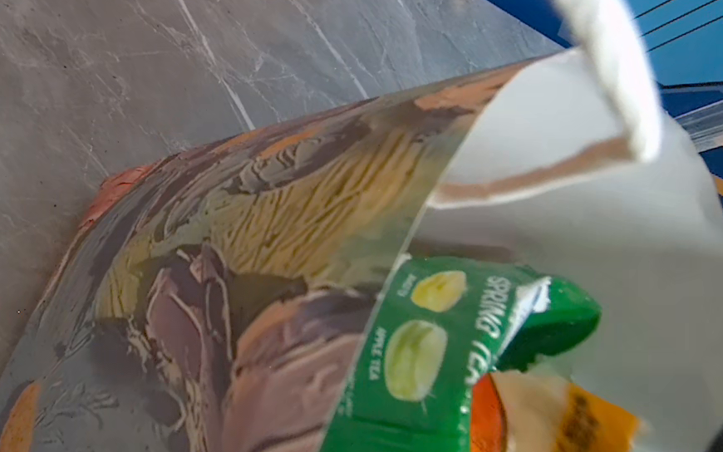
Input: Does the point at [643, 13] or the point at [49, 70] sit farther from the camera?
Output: the point at [643, 13]
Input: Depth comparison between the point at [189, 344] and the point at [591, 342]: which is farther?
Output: the point at [591, 342]
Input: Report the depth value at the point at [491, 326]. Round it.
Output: ~13 cm
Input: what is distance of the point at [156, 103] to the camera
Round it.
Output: ~37 cm
